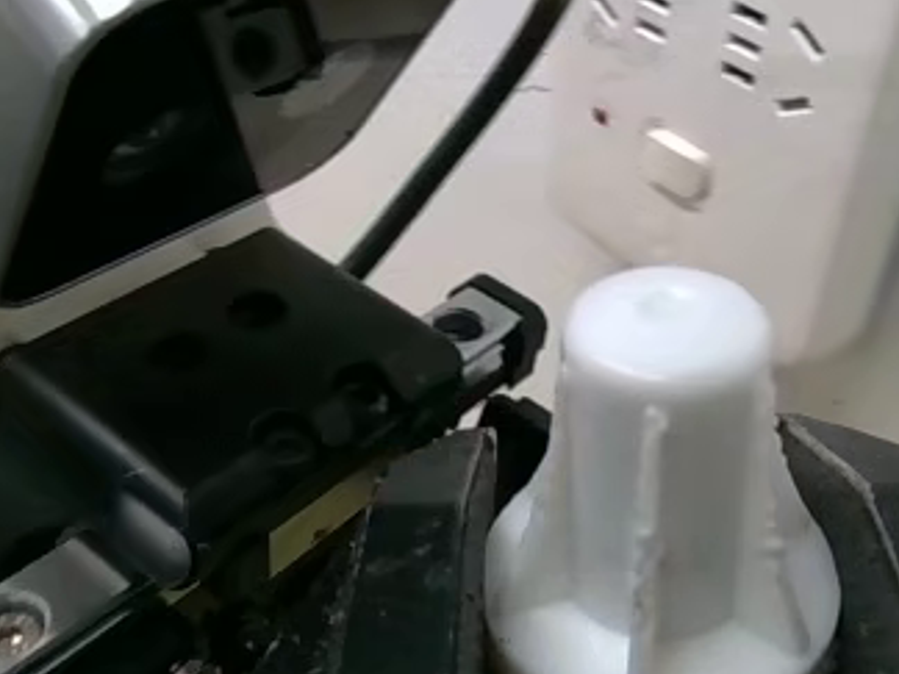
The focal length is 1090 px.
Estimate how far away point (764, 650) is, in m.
0.072
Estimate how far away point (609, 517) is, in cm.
7.1
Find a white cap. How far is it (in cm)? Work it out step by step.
Location: (664, 592)
Opposite edges: (489, 572), (833, 572)
Size in pixels = 833 − 489 = 344 px
Actual size ≈ 2.4 cm
Distance = focal length × actual size ÷ size in pixels = 1090 × 2.4 ÷ 344 = 7.6 cm
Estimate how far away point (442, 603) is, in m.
0.070
